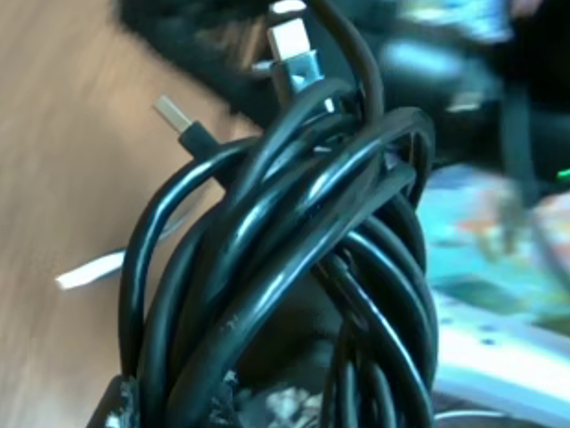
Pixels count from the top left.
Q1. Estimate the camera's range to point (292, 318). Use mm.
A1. 384

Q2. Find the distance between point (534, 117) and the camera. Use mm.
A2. 260

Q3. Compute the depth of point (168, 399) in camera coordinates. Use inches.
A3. 3.6

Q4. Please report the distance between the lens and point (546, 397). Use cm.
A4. 41.9

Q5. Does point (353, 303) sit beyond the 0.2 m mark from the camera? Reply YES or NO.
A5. NO

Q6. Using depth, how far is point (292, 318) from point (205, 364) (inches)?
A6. 11.7

